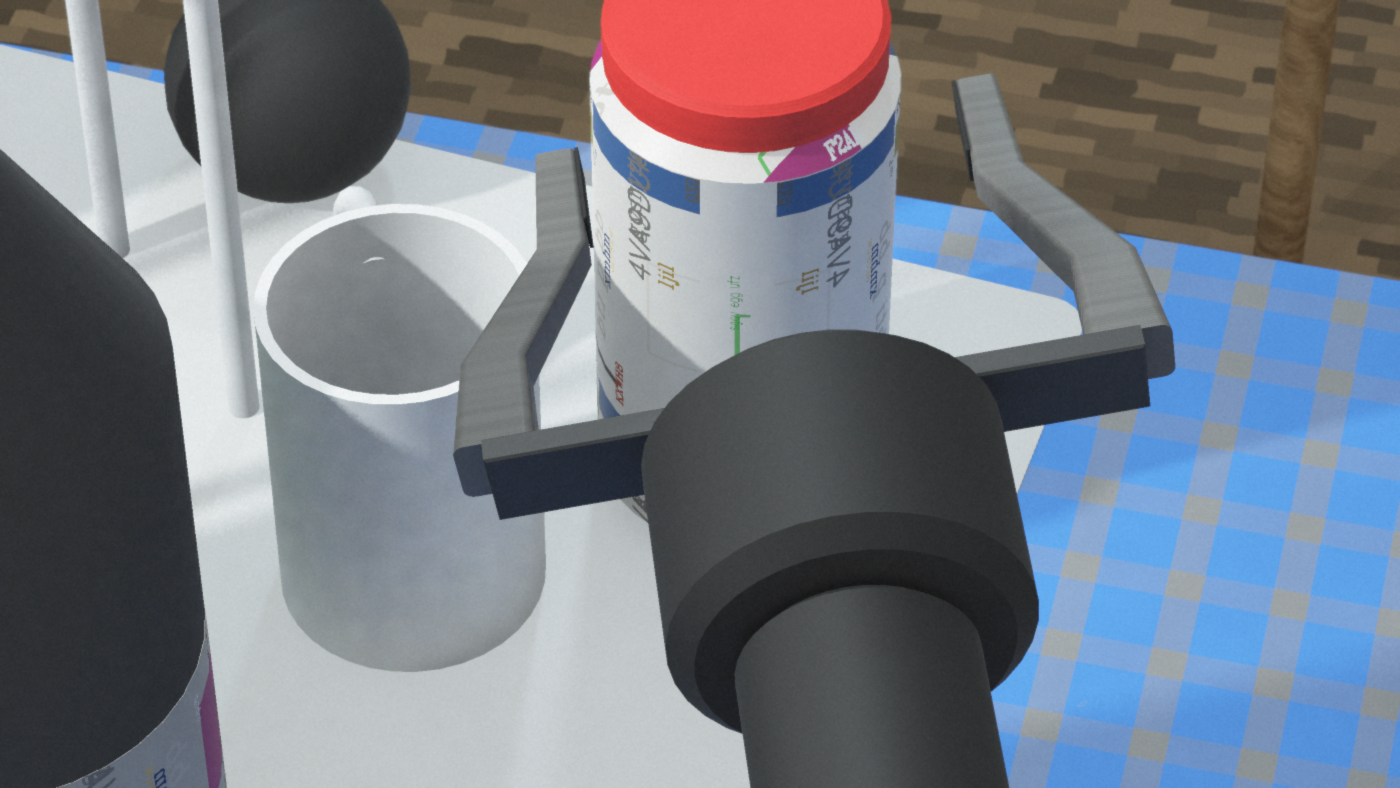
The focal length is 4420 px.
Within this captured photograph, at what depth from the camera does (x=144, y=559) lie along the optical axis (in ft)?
2.798

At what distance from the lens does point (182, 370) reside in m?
1.169

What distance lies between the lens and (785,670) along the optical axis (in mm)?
804

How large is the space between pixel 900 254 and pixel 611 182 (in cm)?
16.9

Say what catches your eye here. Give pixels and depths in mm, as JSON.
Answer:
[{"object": "jar", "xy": [736, 184], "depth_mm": 1026}, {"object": "mug", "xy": [387, 460], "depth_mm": 1041}]

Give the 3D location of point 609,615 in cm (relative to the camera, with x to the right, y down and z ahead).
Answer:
(-2.3, 5.6, 111.0)

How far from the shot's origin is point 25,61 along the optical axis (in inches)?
49.32

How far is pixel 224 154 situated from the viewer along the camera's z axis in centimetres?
108.9

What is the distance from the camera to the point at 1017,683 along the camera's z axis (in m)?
1.096

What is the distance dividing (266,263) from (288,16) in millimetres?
71

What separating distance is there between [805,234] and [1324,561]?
17.7 centimetres

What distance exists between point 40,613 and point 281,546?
0.843ft

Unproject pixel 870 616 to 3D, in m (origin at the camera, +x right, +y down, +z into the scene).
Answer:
(0.031, 0.040, 0.804)

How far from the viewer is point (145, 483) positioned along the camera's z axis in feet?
2.762

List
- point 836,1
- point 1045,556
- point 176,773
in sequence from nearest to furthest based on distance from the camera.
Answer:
point 176,773 → point 836,1 → point 1045,556

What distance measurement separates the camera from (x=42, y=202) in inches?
32.39

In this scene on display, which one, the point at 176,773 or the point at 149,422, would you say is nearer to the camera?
the point at 149,422
